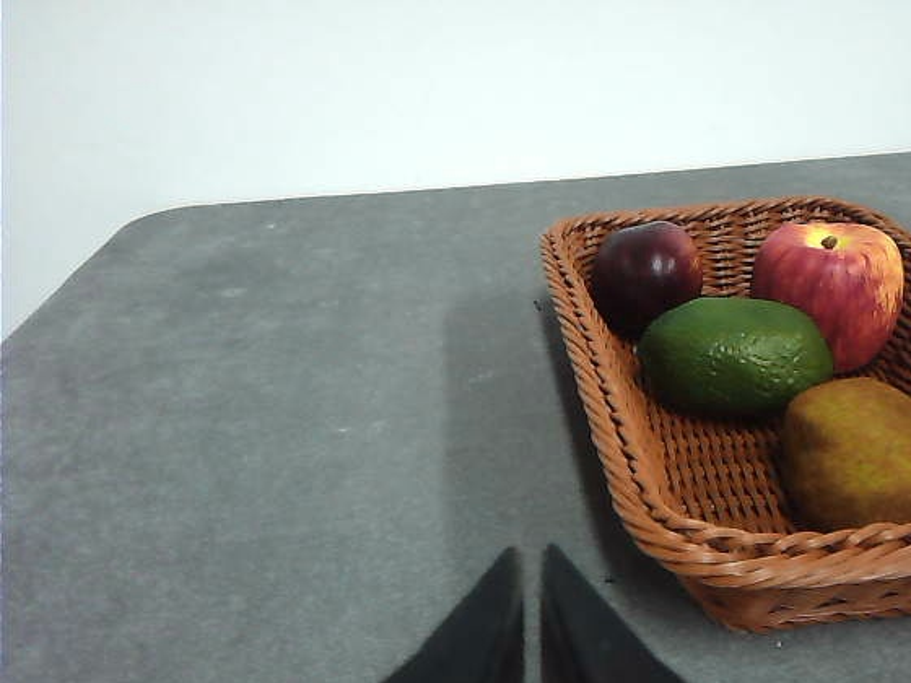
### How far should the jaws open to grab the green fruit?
55 mm

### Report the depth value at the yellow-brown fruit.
255 mm

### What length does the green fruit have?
83 mm

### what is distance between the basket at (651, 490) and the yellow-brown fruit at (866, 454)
85 mm

